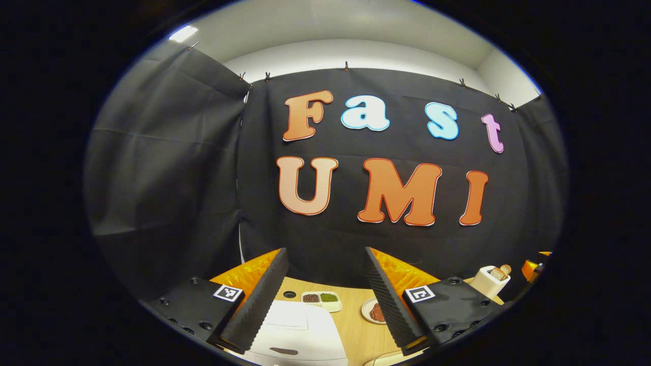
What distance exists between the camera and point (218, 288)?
0.062m

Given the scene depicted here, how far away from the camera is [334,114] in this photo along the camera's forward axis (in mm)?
753

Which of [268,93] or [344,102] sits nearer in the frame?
[344,102]

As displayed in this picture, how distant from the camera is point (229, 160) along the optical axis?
0.822m

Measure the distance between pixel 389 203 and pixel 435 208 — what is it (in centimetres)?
22.1

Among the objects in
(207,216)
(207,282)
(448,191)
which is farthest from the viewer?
(207,216)

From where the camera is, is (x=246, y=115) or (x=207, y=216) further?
(x=246, y=115)

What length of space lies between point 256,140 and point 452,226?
117.9 centimetres

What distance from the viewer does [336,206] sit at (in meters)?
0.729

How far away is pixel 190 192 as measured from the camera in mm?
559

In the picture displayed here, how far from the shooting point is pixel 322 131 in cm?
76.6

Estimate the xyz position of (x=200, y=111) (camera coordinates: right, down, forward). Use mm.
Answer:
(-640, -430, 561)

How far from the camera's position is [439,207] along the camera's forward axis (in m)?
0.593

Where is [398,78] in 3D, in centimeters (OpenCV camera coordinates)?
(40.8, -68.4, 65.6)

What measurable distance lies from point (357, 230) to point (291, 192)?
0.388 metres

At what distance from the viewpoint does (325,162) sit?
74.5cm

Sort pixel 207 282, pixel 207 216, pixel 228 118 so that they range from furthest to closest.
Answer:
pixel 228 118, pixel 207 216, pixel 207 282

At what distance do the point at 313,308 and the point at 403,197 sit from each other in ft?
2.082

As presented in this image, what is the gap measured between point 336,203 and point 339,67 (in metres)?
0.949

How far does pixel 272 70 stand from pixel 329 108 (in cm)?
67.0

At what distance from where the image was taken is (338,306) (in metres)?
0.470

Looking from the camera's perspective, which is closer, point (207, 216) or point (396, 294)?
point (396, 294)

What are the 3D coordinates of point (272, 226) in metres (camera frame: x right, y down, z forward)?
(-0.312, 0.270, 0.884)
